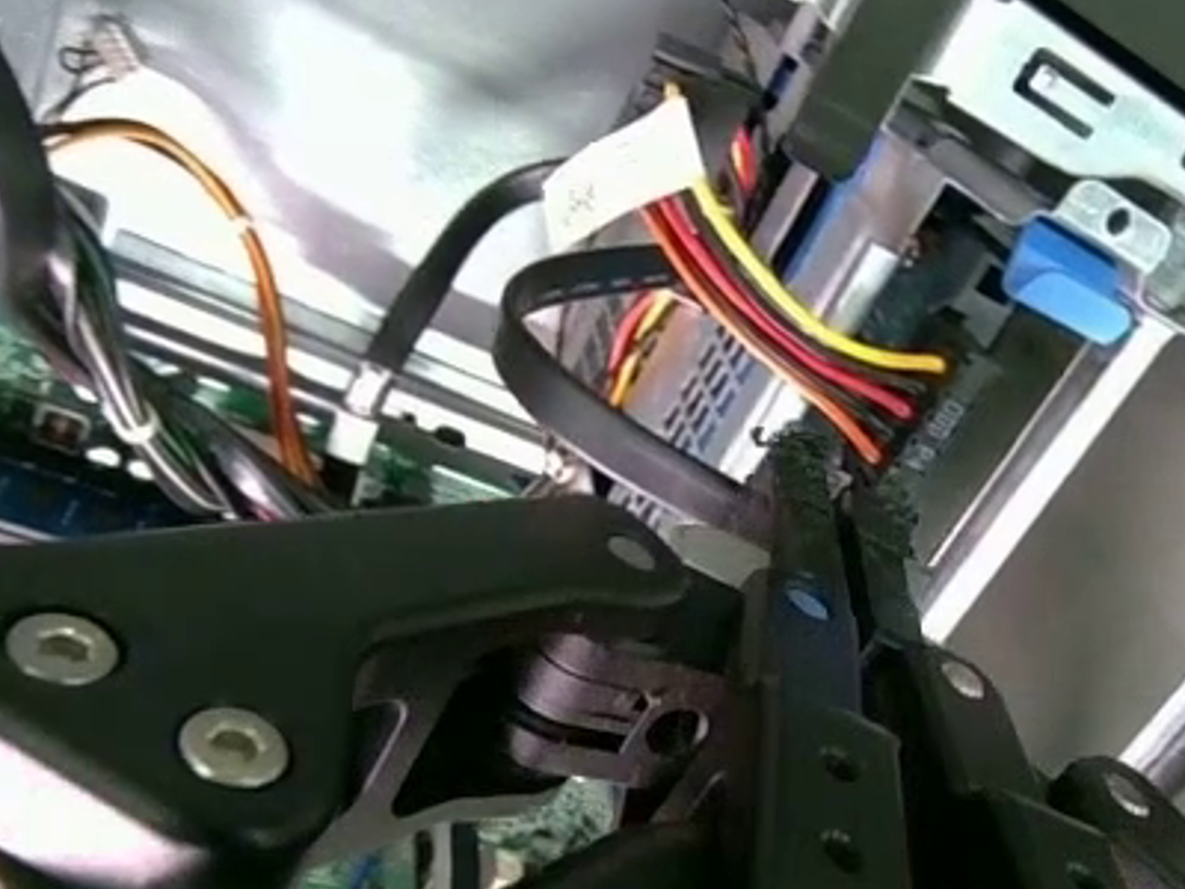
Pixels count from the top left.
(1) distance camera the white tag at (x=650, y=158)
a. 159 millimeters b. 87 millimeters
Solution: a.
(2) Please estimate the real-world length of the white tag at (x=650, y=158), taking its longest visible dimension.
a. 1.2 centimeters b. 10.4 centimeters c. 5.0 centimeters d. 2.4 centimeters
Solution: d.
